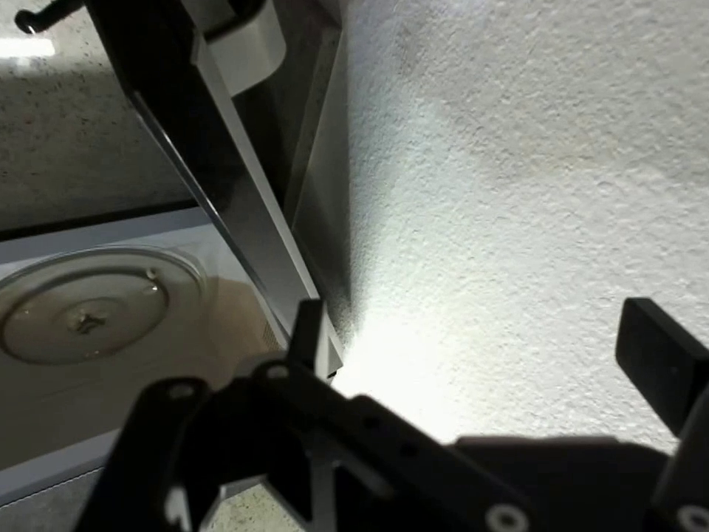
Of the point at (633, 488) and the point at (261, 366), nearest the camera position is the point at (633, 488).
The depth of the point at (133, 320) exceeds that of the point at (538, 137) by 32.7 cm.
Straight-line distance, the point at (538, 137) to the point at (283, 22): 28.4 cm.
The depth at the point at (283, 22) is 48.6 cm.
The point at (568, 175) is at a depth of 29.8 cm.
The distance of the point at (483, 511) from the point at (133, 320) is about 62.8 cm.
The camera is separated from the point at (483, 511) by 7.0 cm.
